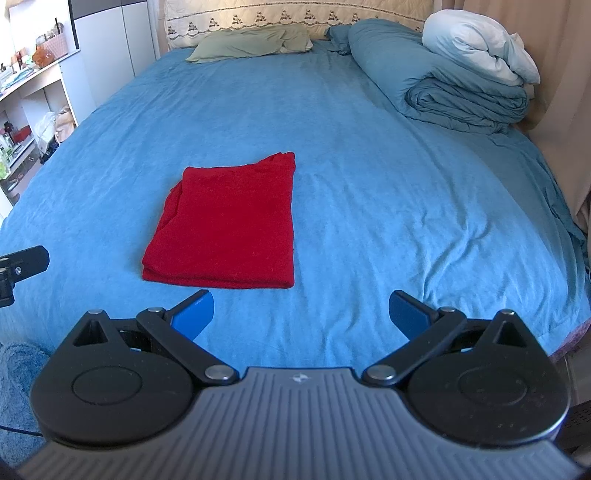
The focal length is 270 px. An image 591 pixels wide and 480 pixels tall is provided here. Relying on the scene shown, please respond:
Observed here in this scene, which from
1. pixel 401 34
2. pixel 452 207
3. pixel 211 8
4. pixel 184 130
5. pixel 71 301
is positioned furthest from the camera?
pixel 211 8

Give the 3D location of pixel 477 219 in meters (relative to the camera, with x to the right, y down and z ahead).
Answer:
(0.358, -0.025, 0.474)

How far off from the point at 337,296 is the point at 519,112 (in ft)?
3.14

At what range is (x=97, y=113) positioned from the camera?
31.60 inches

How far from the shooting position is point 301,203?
1.604ft

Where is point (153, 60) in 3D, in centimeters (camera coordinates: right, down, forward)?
(-110.2, -128.5, 154.6)

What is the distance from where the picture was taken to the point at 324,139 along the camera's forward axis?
63.2cm

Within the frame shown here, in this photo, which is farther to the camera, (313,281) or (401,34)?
(401,34)

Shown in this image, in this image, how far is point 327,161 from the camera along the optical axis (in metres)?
0.57

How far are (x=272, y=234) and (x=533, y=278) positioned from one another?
0.50m

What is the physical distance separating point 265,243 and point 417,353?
36.5 centimetres

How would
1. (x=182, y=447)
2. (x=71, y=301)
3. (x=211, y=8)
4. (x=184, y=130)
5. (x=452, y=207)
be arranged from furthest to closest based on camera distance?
(x=211, y=8), (x=184, y=130), (x=452, y=207), (x=71, y=301), (x=182, y=447)

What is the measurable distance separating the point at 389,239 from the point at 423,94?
1.684 feet

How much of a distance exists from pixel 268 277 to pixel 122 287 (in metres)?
0.24

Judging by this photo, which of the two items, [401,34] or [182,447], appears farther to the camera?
[401,34]

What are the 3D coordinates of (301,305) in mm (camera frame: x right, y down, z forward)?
(1, 99, 361)

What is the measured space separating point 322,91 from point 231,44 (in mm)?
788

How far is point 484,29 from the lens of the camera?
520 millimetres

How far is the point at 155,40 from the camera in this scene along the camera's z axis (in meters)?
1.48

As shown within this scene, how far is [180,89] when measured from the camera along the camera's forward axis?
92.3 cm

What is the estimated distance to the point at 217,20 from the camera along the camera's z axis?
1.36m

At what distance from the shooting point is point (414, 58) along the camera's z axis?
2.172 ft

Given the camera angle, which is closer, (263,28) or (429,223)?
(429,223)
